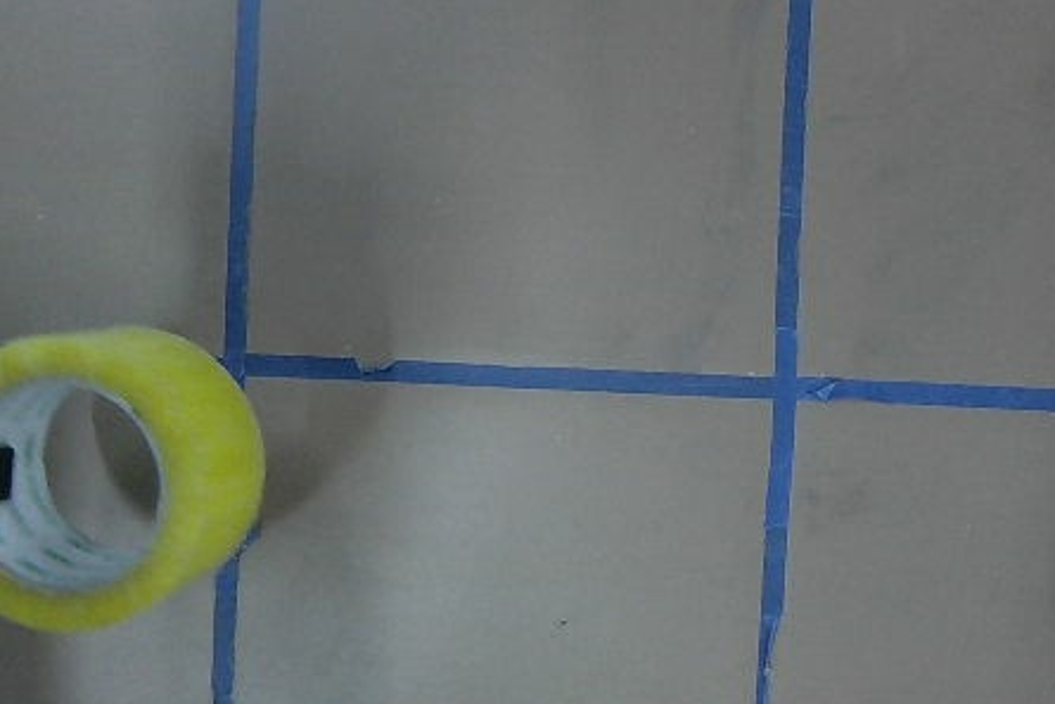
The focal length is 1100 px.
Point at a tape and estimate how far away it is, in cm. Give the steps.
Location: (36, 572)
Opposite edges: (74, 332), (123, 619)
Apparent size = sqrt((123 - 74)**2 + (619 - 332)**2) = 291 px
Actual size ~ 10.8 cm
Distance from the camera = focal length * actual size / apparent size = 1100 * 10.8 / 291 = 40.8 cm
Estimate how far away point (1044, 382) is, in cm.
48.6
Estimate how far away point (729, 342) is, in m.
0.49
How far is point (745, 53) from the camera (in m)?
0.48
